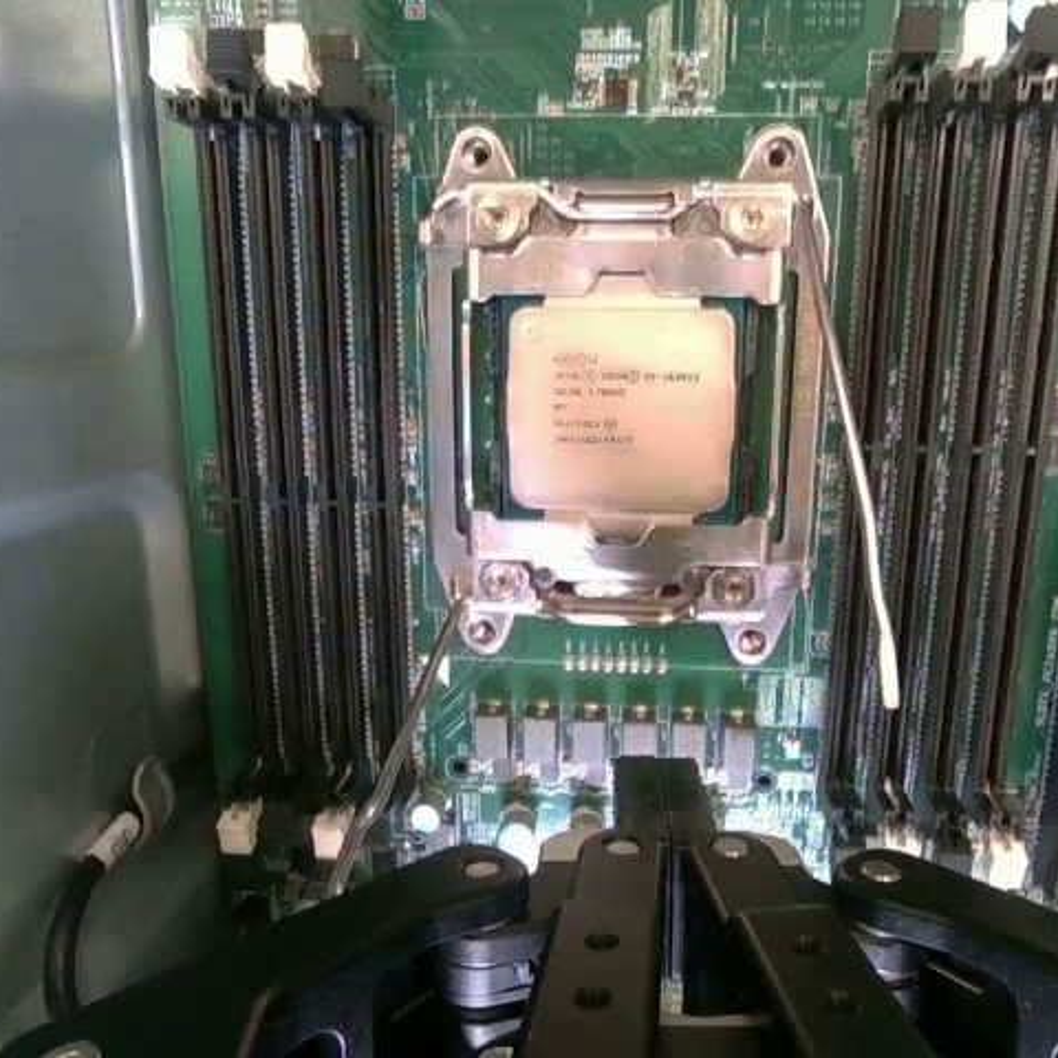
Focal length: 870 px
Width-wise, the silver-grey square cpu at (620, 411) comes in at 43 mm.
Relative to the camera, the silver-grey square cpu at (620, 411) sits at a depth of 163 mm.
